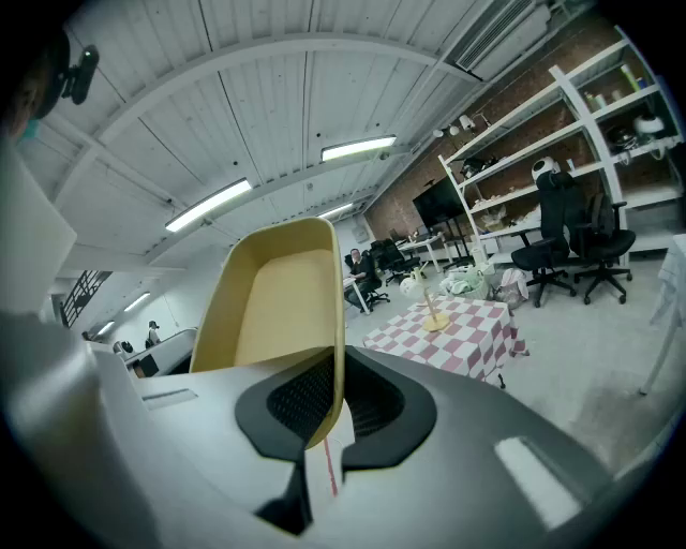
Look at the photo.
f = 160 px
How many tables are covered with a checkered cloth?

Just one

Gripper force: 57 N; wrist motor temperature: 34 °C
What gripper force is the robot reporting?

57 N

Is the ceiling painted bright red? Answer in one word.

No

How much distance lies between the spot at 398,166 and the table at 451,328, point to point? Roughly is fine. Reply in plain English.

The direct distance between the spot at 398,166 and the table at 451,328 works out to 433cm.

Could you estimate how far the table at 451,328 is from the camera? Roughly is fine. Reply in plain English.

The distance from the camera to the table at 451,328 is 70cm.

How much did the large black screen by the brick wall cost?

The photo can't tell us what the screen cost.

